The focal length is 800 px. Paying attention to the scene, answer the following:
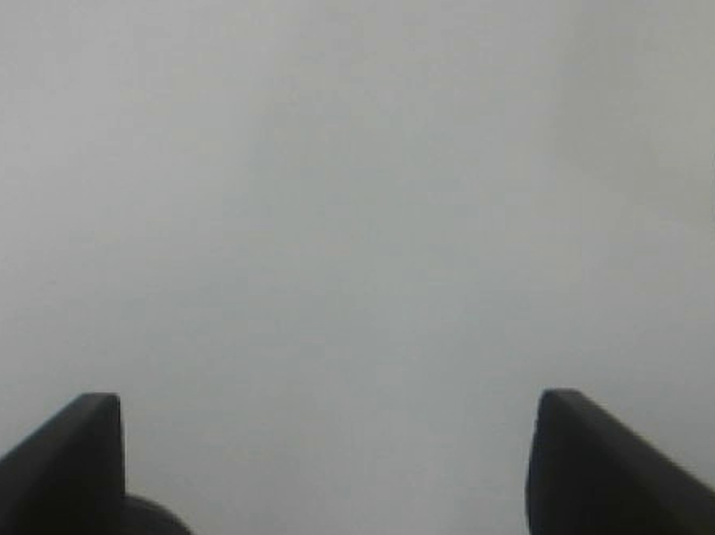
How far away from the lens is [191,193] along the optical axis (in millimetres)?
405

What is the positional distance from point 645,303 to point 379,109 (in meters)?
0.167

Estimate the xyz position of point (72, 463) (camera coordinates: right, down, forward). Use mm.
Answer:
(-34, 24, 96)

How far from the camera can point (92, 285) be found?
37.8cm

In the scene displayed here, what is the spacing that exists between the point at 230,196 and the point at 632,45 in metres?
0.244

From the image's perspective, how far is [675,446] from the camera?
0.349 metres

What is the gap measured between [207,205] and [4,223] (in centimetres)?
10.0

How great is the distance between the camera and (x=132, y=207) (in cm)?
40.0

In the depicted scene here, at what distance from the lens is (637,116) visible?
435 millimetres

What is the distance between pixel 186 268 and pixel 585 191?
0.667 feet

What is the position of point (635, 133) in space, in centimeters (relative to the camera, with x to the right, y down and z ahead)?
(14.6, -7.1, 42.9)

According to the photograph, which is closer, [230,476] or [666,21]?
[230,476]

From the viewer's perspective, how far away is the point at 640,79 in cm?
44.8

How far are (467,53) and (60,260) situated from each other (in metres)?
0.248

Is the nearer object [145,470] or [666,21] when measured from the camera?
[145,470]

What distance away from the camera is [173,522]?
326 mm

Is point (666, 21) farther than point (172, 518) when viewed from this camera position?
Yes

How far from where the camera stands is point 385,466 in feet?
1.118

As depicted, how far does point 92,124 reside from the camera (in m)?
0.424

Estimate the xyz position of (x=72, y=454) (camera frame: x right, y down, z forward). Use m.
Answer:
(-0.034, 0.023, 0.097)

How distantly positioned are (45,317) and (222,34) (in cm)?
19.4
